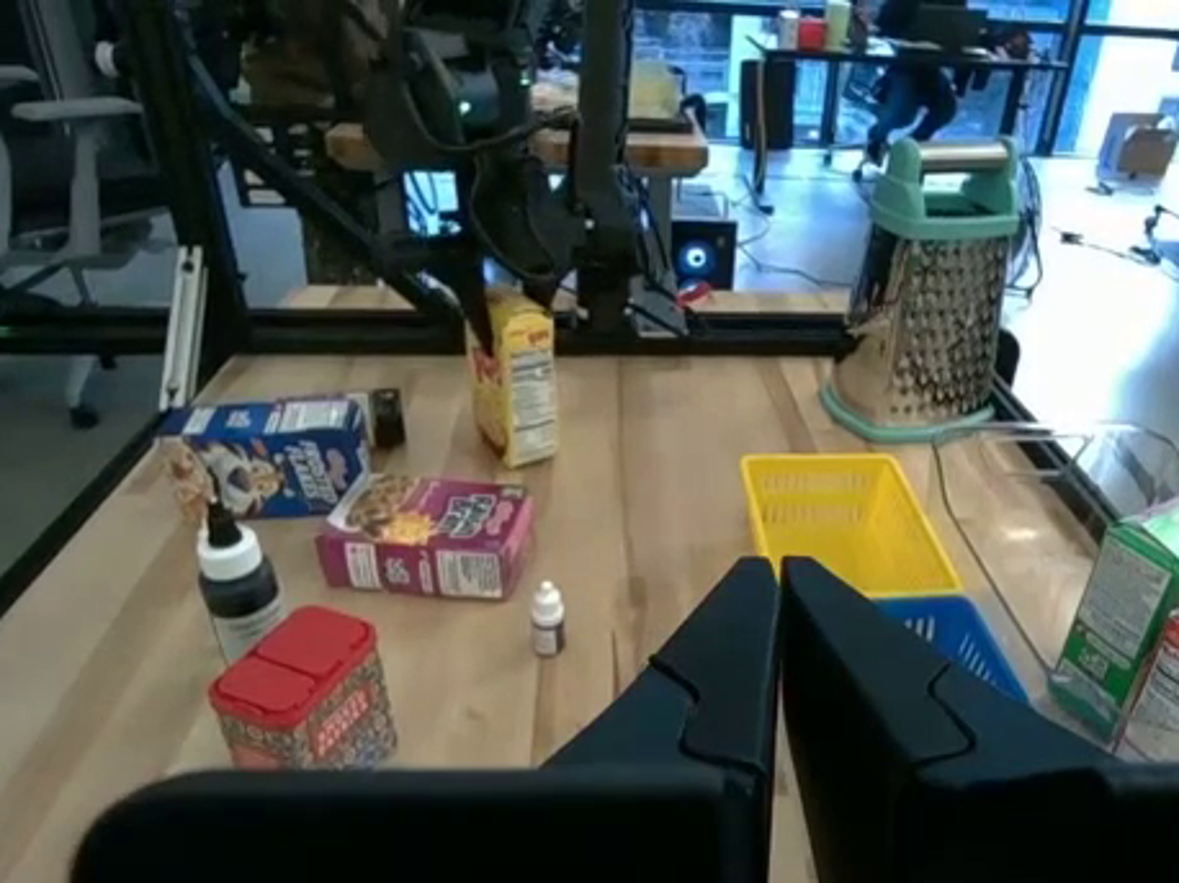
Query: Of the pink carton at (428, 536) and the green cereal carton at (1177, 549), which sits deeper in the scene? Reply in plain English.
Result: Between the pink carton at (428, 536) and the green cereal carton at (1177, 549), the object deeper in the scene is the pink carton.
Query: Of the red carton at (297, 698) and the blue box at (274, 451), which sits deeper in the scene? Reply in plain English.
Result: Between the red carton at (297, 698) and the blue box at (274, 451), the object deeper in the scene is the blue box.
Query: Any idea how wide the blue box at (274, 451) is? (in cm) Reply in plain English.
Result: The physical width of the blue box at (274, 451) comes out to 7.9cm.
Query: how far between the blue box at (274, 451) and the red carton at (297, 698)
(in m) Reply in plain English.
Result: The direct distance between the blue box at (274, 451) and the red carton at (297, 698) works out to 0.259m.
